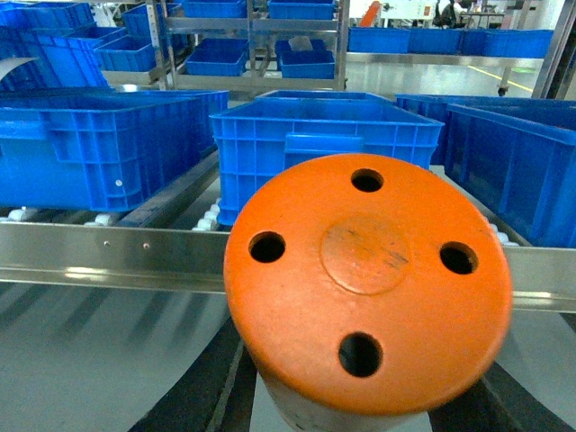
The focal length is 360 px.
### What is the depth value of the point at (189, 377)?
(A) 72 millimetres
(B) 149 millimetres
(A) 72 millimetres

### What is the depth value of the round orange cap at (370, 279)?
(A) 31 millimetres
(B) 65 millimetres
(B) 65 millimetres

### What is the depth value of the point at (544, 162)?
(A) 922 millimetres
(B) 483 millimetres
(B) 483 millimetres

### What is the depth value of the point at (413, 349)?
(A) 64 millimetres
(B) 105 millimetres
(A) 64 millimetres

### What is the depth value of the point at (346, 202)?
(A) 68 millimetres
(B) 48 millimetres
(A) 68 millimetres

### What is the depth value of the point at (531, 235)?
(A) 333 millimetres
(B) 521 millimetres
(B) 521 millimetres

